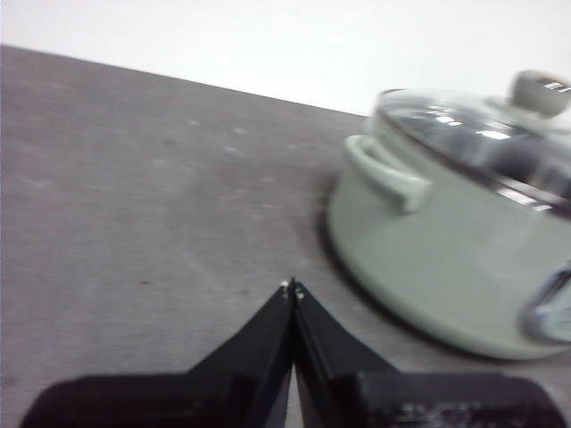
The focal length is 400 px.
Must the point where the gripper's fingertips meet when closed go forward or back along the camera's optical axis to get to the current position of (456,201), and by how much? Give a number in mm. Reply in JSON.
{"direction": "forward", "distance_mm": 127}

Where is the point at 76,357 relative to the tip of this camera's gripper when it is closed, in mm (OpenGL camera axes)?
(-124, -55, -101)

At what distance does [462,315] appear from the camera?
28.3 cm

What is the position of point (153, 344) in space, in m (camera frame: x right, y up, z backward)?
(-0.086, -0.081, -0.253)

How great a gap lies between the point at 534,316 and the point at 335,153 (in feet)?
1.291

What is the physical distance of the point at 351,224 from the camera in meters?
0.328

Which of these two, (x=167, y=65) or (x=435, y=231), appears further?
(x=167, y=65)

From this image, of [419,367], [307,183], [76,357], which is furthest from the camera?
[307,183]

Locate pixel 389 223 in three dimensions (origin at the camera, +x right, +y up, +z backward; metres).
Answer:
(0.070, -0.006, -0.293)

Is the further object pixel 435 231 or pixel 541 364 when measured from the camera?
pixel 541 364

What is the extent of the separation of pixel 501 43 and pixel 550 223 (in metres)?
0.715

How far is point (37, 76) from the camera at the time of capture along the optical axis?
562 mm

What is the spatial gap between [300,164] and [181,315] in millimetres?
316

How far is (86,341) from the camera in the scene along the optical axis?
0.243m

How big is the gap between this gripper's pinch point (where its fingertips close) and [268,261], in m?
0.220

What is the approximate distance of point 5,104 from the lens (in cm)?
46.8

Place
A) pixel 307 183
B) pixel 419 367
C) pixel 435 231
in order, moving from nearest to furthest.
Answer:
pixel 435 231 < pixel 419 367 < pixel 307 183

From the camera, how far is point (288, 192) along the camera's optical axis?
0.471 m

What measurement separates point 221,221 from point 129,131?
20.2 centimetres

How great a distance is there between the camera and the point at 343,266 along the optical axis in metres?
0.376

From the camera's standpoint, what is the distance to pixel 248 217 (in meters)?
0.403

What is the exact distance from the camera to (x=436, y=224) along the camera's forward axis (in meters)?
0.270

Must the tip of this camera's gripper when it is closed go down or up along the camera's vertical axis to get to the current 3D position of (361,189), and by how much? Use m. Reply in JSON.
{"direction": "up", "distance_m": 0.046}

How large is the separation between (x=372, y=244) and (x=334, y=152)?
13.10 inches

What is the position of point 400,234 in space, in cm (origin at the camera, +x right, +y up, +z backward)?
(7.7, -1.4, -28.8)

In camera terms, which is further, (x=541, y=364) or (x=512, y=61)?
(x=512, y=61)

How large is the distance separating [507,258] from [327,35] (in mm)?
604
